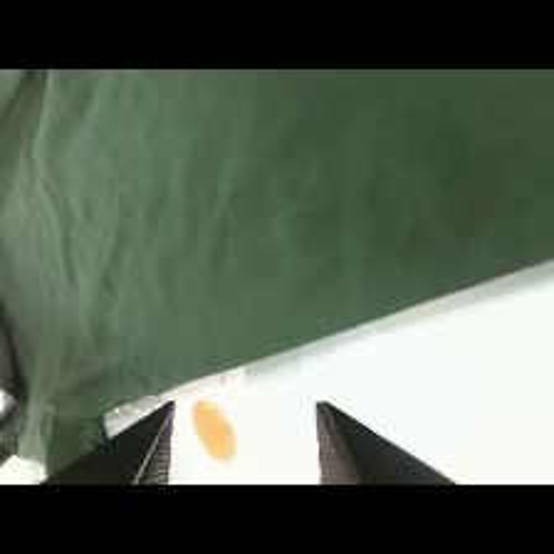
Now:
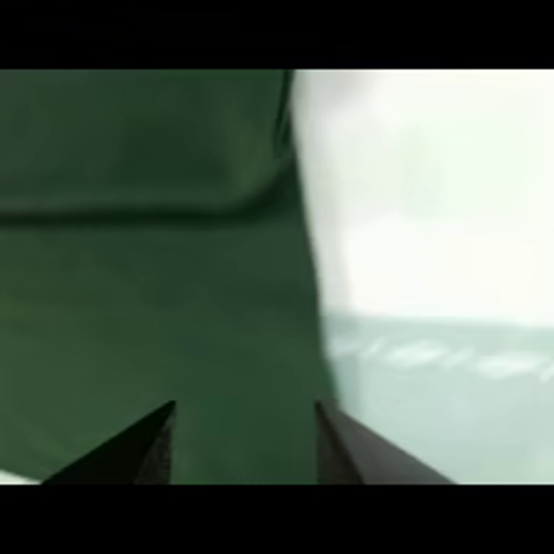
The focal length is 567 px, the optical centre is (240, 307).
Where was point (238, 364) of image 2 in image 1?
[387, 262]
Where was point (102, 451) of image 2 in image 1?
on the gripper
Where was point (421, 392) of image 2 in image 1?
out of view
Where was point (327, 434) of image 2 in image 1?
on the gripper
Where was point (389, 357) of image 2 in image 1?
out of view
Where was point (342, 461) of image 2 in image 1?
on the gripper
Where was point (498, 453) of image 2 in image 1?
out of view
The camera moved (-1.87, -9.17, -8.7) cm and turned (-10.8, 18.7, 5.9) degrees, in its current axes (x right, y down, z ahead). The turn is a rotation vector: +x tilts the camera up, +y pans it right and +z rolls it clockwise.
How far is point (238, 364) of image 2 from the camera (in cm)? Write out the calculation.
Match in image 1: (387, 262)
Lens distortion: small
Corrected for the turn = (387, 262) rotated by (10.8, -18.7, -5.9) degrees = (189, 148)
Shift in y = 148 - 364 = -216 px
Pixels from centre = 148 - 307 = -159 px
Depth = (focal length × move down - pixels from centre × move ahead) / shift = (567 × (-9.17) - (-159) × (-8.7)) / (-216) = (-5199.39 - 1383.3) / (-216) = -6582.69 / (-216) = 30.5 cm
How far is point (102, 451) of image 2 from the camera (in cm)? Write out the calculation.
Match in image 1: it moves with the camera, so can't triangulate
Estimated depth ≈ 14.9 cm
